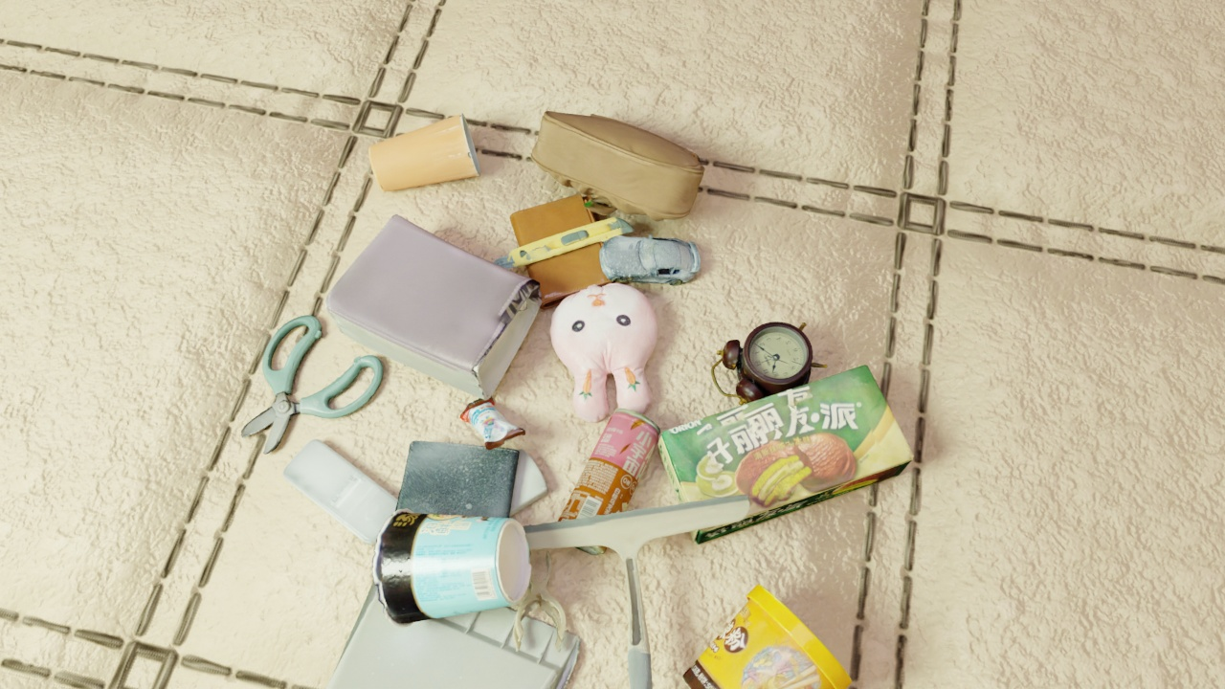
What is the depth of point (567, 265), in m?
1.034
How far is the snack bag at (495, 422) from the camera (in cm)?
94.0
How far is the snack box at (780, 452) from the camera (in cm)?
91.9
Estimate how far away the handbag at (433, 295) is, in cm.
98.3
